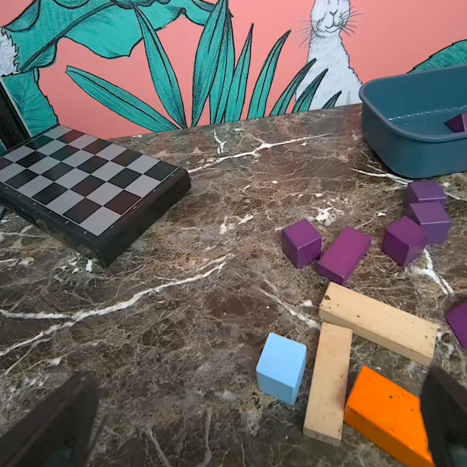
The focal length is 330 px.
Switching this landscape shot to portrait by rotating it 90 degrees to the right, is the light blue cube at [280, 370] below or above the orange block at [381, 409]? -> Above
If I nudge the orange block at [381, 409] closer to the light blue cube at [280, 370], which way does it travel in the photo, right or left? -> Left
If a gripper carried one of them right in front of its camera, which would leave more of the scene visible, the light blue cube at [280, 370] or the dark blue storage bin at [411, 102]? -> The light blue cube
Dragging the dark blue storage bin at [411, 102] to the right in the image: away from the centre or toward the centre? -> Away from the centre
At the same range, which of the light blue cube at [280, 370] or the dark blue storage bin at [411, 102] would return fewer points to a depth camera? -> The light blue cube
